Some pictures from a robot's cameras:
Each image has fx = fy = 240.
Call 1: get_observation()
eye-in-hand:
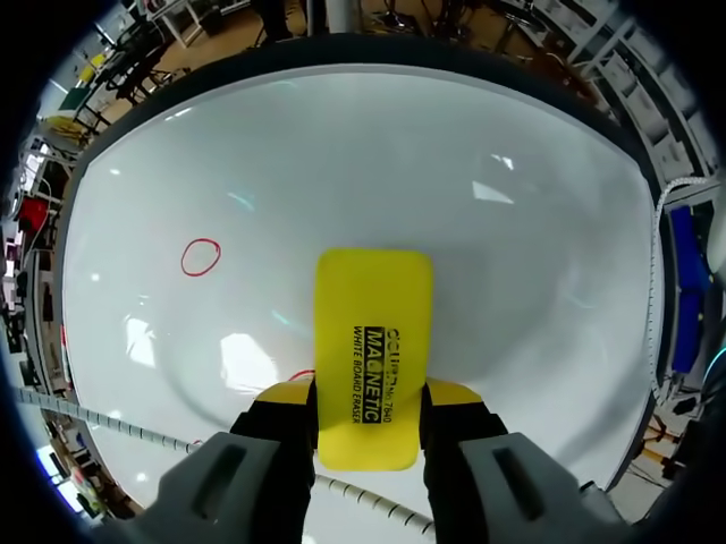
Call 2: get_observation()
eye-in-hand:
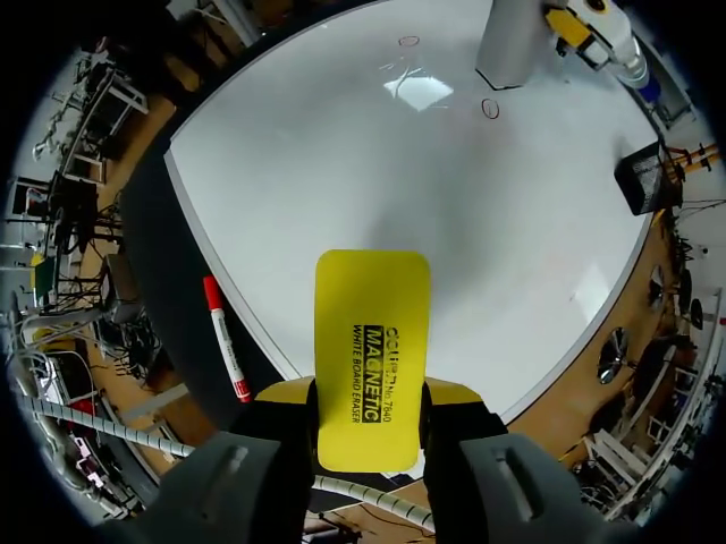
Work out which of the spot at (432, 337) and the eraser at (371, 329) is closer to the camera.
the eraser at (371, 329)
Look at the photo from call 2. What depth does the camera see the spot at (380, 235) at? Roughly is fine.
20 cm
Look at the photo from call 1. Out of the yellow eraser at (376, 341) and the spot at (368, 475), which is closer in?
the yellow eraser at (376, 341)
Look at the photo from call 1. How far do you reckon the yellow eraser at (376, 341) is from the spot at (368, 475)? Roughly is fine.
11 cm
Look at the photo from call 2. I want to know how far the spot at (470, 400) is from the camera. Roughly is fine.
8 cm
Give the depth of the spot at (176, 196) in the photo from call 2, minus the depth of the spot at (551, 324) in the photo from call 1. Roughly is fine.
11 cm
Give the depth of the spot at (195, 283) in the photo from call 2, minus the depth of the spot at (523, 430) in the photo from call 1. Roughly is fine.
11 cm
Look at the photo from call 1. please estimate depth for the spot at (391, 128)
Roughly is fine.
13 cm
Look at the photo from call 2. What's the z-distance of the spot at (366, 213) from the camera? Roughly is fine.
20 cm
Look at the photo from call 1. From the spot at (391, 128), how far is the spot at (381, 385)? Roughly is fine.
14 cm
